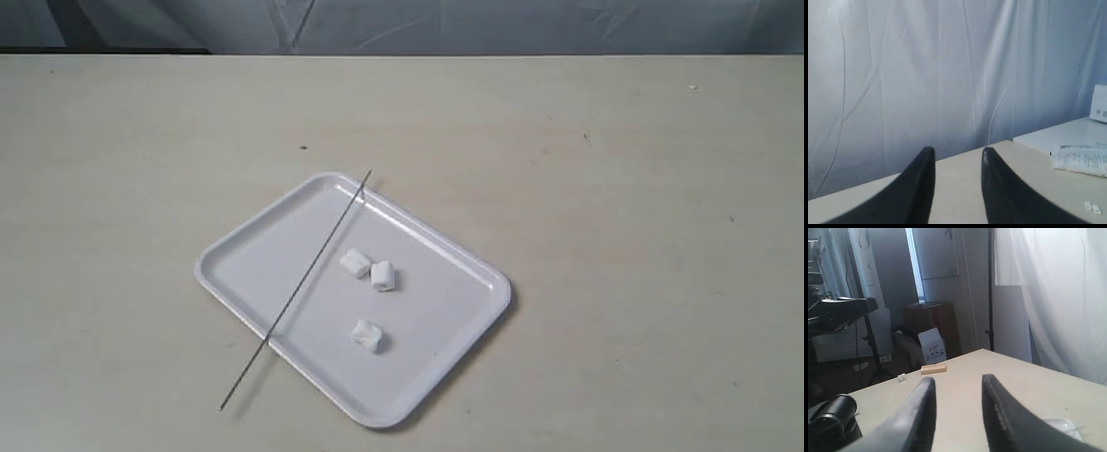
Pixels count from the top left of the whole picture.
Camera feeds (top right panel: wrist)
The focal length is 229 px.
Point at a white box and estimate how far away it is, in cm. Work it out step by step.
Pixel: (1100, 103)
Endpoints: (1098, 84), (1098, 121)
Size in the image = 121 - 84 = 37 px
True size ≈ 21.4 cm
Distance from the camera = focal length × true size / size in the image = 229 × 21.4 / 37 = 132.4 cm
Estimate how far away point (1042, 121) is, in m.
1.442
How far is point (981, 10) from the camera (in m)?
1.032
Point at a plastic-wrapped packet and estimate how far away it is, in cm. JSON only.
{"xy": [1081, 159], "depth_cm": 84.0}
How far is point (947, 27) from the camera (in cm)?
96.2
